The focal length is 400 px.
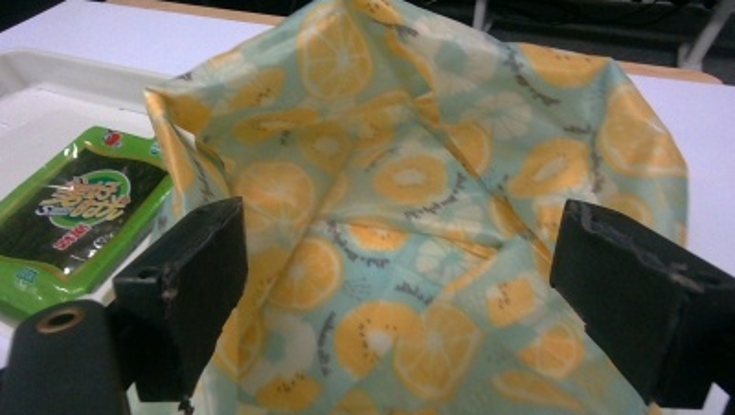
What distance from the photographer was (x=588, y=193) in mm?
199

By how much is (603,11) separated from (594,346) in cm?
200.6

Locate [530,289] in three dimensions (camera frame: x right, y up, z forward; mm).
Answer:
(77, -39, 192)

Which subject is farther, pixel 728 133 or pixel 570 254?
pixel 728 133

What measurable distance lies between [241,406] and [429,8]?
1.917 m

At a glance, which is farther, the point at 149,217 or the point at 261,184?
the point at 149,217

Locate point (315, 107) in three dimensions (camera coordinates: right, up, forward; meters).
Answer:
(-0.028, 0.053, 0.211)

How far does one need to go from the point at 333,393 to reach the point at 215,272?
14.0cm

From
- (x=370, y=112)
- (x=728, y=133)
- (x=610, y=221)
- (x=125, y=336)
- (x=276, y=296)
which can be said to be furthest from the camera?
(x=728, y=133)

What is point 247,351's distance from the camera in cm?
20.2

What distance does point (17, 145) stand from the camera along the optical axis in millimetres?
338

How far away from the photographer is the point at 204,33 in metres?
0.453

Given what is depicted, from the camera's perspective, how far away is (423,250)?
0.237 m

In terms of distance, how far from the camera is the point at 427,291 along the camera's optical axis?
0.718 ft

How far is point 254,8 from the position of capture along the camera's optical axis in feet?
4.641

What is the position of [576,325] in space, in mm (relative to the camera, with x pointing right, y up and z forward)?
(90, -51, 174)

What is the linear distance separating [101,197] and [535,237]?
0.269 meters

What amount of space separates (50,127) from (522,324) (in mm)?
416

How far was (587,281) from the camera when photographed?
0.085 meters

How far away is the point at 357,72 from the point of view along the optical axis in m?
0.207

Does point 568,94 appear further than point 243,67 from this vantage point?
Yes

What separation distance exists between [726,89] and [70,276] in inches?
19.07

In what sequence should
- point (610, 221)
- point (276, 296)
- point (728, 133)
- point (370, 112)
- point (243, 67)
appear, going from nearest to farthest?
point (610, 221) → point (243, 67) → point (276, 296) → point (370, 112) → point (728, 133)
